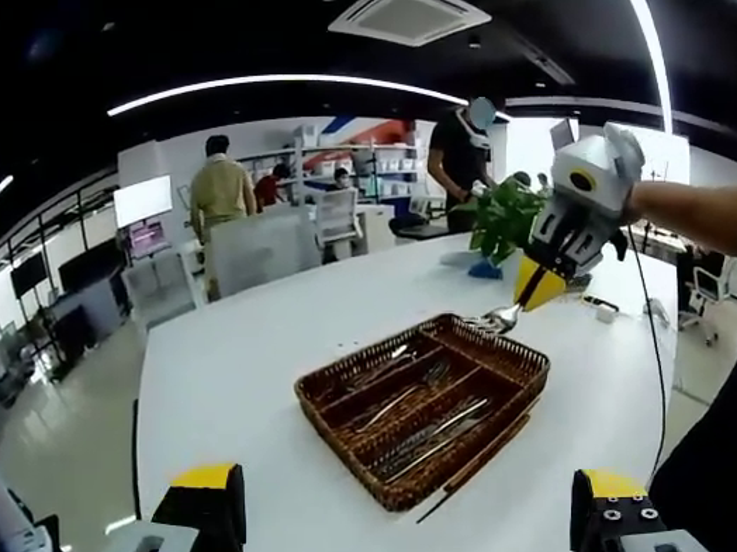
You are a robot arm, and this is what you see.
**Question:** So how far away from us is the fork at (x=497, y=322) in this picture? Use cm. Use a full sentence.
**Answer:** From where the picture was taken, the fork at (x=497, y=322) is about 24.4 cm away.

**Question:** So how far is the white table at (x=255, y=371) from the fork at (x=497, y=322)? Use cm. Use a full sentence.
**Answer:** Taking depth into account, the white table at (x=255, y=371) and the fork at (x=497, y=322) are 47.6 cm apart.

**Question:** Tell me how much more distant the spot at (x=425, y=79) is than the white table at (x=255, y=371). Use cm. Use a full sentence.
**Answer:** Measured from the camera, the spot at (x=425, y=79) sits behind the white table at (x=255, y=371) by 338.3 cm.

